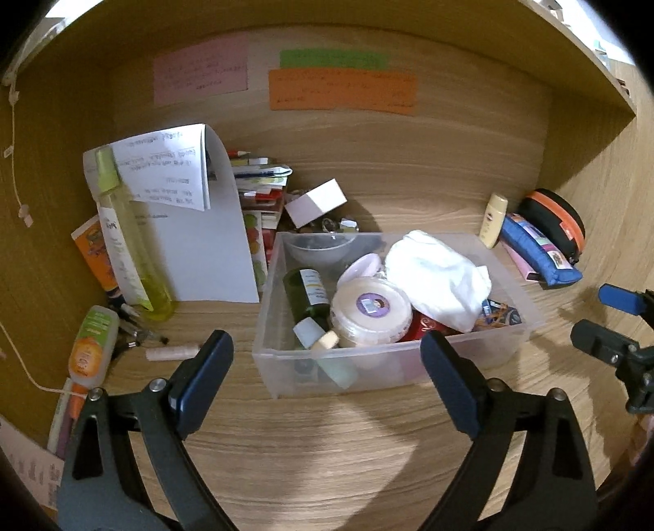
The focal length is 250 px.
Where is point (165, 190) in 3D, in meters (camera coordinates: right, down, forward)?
(-0.140, -0.064, 0.178)

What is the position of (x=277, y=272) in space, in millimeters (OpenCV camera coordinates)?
(-48, 7, 240)

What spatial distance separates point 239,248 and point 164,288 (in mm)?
128

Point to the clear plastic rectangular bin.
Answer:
(286, 368)

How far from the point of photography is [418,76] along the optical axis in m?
0.27

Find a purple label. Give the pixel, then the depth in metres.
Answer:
(370, 313), 0.197 metres

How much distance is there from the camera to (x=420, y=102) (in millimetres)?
294

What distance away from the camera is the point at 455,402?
7.1 cm

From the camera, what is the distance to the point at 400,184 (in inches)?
14.56

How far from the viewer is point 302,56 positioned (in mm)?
247

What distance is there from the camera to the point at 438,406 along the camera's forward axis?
18.7 cm

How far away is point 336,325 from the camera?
0.19 m

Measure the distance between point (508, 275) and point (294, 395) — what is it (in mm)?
251

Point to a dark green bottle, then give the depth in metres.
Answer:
(307, 296), 0.241 metres

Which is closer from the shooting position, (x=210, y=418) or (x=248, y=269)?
(x=210, y=418)

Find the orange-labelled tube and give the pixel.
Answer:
(92, 347)

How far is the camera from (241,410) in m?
0.19

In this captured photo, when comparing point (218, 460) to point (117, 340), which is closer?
point (218, 460)

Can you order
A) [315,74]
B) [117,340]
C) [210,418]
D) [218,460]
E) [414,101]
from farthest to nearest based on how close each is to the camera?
[414,101], [315,74], [117,340], [210,418], [218,460]

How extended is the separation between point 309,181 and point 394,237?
0.15 metres

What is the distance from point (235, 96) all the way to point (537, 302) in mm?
530

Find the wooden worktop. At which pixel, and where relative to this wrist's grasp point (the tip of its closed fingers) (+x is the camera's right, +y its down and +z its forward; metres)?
(327, 462), offset (0.000, 0.118, 0.022)

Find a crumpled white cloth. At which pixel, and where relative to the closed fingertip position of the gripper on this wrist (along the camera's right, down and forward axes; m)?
(440,278), offset (0.091, -0.024, 0.059)
